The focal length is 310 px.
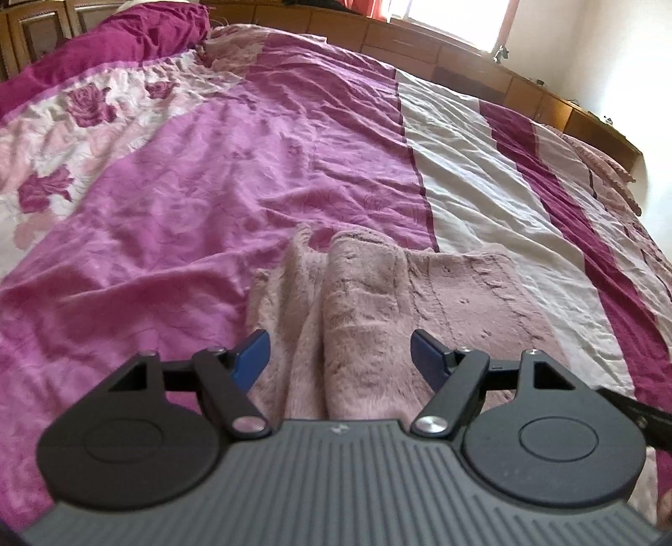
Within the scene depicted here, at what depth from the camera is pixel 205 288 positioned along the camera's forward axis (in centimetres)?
21.8

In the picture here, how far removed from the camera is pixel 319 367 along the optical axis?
0.620 feet

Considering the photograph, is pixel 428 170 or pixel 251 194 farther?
pixel 428 170

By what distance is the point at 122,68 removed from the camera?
1.548 feet

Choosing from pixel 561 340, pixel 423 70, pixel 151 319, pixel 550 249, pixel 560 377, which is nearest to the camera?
pixel 560 377

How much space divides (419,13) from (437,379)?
288.1cm

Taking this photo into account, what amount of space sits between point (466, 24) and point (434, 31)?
0.48m

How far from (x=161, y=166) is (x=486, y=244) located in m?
0.43

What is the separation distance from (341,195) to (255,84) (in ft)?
1.67

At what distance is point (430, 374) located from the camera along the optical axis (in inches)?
4.51

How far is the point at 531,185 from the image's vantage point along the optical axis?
0.57m

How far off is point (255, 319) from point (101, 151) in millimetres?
380

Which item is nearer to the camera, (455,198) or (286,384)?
(286,384)

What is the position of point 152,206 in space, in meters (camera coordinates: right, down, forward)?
(-0.192, -0.053, 0.274)

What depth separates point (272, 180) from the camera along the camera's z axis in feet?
1.18

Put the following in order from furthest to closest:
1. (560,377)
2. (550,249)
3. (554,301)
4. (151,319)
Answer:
(550,249) > (554,301) > (151,319) > (560,377)

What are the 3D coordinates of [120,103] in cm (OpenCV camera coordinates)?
(-43.6, -30.6, 44.7)

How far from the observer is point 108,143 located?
0.36m

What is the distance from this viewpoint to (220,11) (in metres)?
1.54

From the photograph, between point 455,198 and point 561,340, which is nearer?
point 561,340

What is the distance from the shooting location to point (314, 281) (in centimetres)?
24.4

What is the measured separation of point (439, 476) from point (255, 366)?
9.1 centimetres

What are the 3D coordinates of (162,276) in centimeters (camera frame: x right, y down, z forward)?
(-13.3, 1.4, 20.6)
